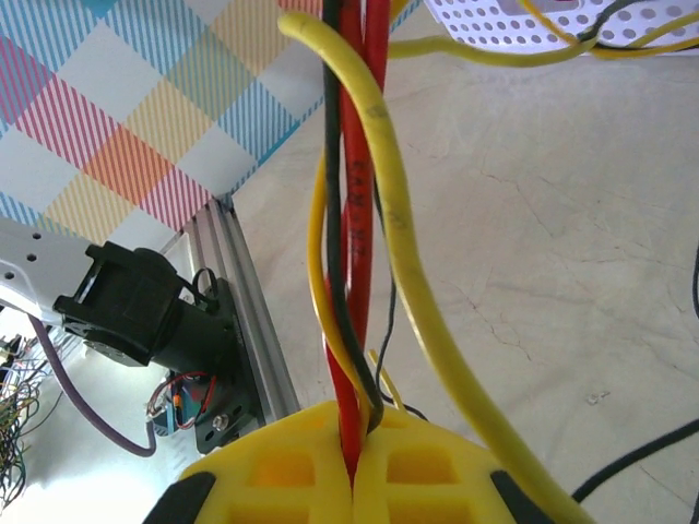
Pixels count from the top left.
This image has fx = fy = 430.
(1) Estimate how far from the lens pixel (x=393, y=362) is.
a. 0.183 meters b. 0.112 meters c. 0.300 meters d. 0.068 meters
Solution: c
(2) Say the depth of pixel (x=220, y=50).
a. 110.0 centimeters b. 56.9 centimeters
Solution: b
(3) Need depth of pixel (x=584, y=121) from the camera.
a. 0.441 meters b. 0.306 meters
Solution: b
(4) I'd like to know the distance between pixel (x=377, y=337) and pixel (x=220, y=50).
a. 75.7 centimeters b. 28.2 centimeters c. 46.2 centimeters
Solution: c
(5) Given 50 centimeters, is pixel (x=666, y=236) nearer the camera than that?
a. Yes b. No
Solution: a
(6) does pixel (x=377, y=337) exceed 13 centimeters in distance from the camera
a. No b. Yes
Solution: b
